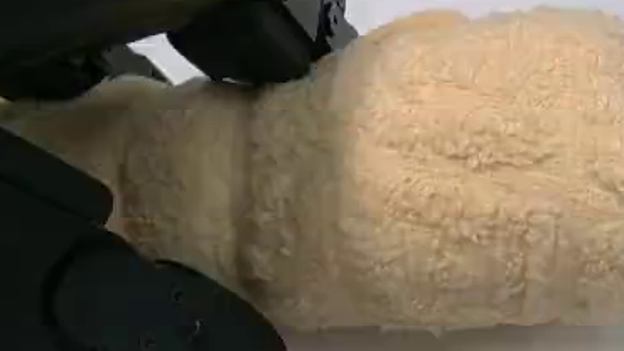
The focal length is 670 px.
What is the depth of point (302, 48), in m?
0.13
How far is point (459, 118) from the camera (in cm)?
11.3
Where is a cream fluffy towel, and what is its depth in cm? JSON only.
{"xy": [462, 172], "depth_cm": 11.1}
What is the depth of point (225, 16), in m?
0.11
